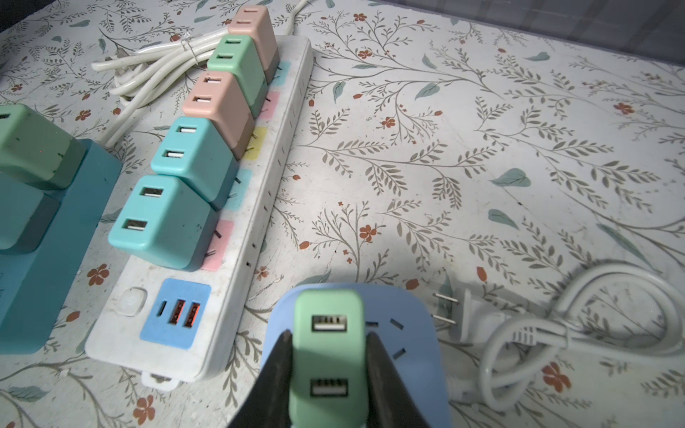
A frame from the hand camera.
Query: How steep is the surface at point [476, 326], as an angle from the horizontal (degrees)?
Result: Approx. 5 degrees
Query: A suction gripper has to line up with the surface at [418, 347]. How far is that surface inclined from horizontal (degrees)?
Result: Approx. 6 degrees
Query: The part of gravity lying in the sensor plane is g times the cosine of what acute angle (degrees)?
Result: Approx. 64 degrees
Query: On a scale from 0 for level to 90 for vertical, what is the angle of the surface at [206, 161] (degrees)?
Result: Approx. 88 degrees
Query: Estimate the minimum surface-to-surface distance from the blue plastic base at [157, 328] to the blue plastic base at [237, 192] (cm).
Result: Approx. 5.0 cm
